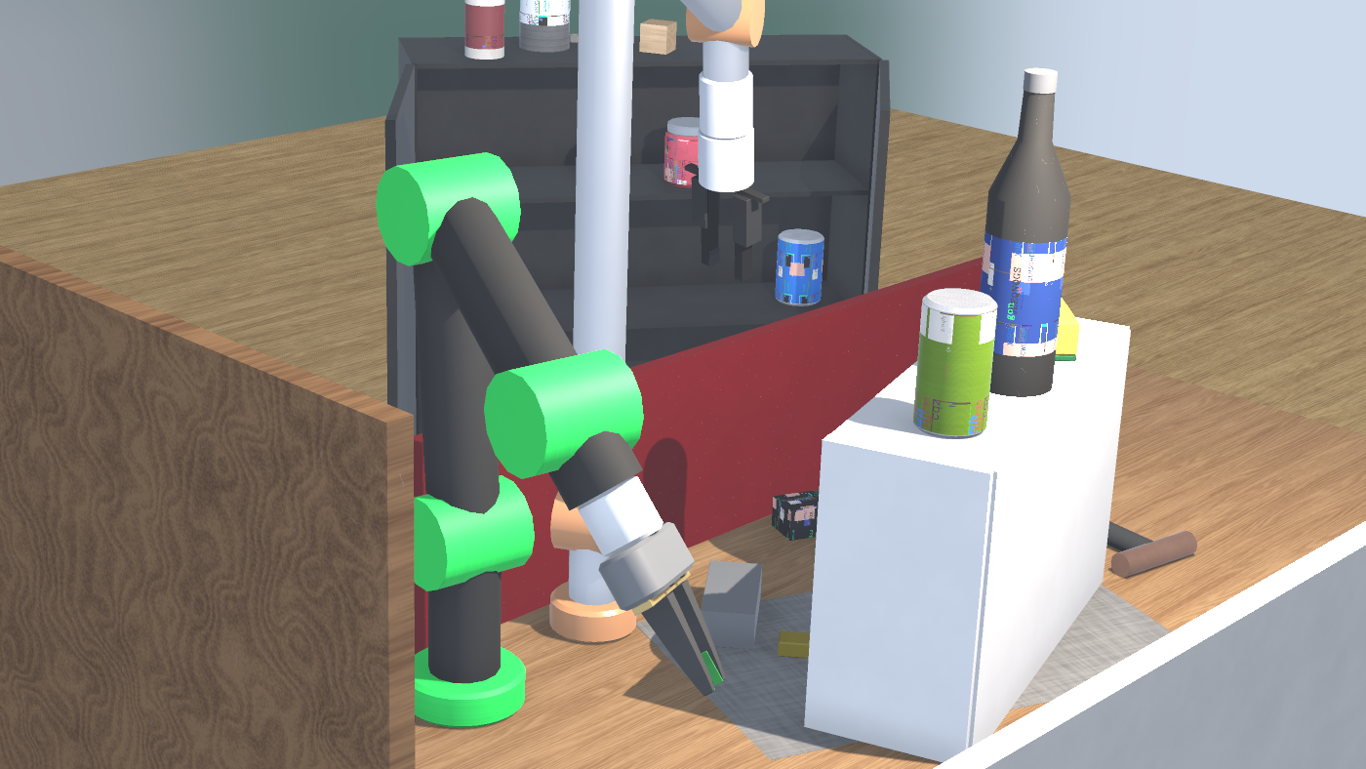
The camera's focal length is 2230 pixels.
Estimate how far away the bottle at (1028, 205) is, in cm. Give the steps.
Real span ≈ 30.5 cm
Opposite edges: (1010, 395), (1041, 69)
Apparent span = √((1041 - 1010)² + (395 - 69)²) = 327 px
Distance = focal length × real span / apparent span = 2230 × 30.5 / 327 = 208.0 cm
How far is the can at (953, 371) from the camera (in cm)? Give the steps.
Real span ≈ 13.2 cm
Opposite edges: (947, 437), (961, 288)
Apparent span = √((961 - 947)² + (437 - 288)²) = 150 px
Distance = focal length × real span / apparent span = 2230 × 13.2 / 150 = 196.2 cm
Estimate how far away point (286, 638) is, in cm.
139.8
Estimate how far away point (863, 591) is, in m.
1.990
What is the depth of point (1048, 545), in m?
2.127
